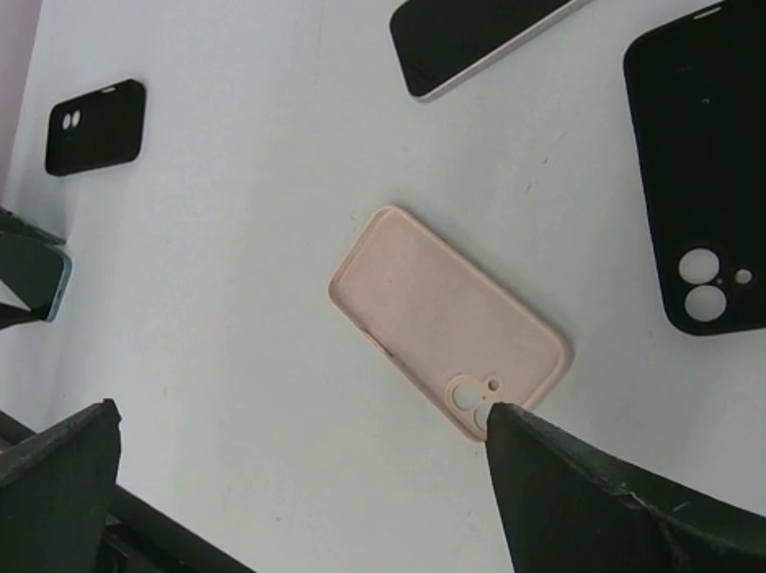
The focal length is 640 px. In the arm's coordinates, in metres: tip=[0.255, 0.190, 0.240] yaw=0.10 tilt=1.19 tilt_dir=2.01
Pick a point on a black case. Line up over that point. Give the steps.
Black case: pixel (722, 80)
Going straight down, the gripper lands at: (591, 434)
Error right in the image ≈ 0.074 m
Error up in the image ≈ 0.158 m
Image right, in the arm's axes = (cos(yaw), sin(yaw)) = (cos(0.10), sin(0.10)) = (0.995, 0.100)
Image up, in the arm's axes = (-sin(yaw), cos(yaw)) = (-0.100, 0.995)
Move = error right × image right + error up × image up = 0.074 × (0.995, 0.100) + 0.158 × (-0.100, 0.995) = (0.058, 0.165) m
Goal = tip + move = (0.255, 0.190) + (0.058, 0.165) = (0.313, 0.355) m
Distance to move = √(0.058² + 0.165²) = 0.175 m
Already lined up (within 0.02 m)? 0.175 ≥ 0.02, so no
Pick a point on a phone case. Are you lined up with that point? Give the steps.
Phone case: pixel (458, 337)
Going straight down, the gripper lands at: (591, 434)
Error right in the image ≈ -0.068 m
Error up in the image ≈ 0.057 m
Image right, in the arm's axes = (cos(yaw), sin(yaw)) = (cos(0.10), sin(0.10)) = (0.995, 0.100)
Image up, in the arm's axes = (-sin(yaw), cos(yaw)) = (-0.100, 0.995)
Move = error right × image right + error up × image up = -0.068 × (0.995, 0.100) + 0.057 × (-0.100, 0.995) = (-0.073, 0.050) m
Goal = tip + move = (0.255, 0.190) + (-0.073, 0.050) = (0.182, 0.240) m
Distance to move = √((-0.073)² + 0.050²) = 0.088 m
Lined up (within 0.02 m)? 0.088 ≥ 0.02, so no
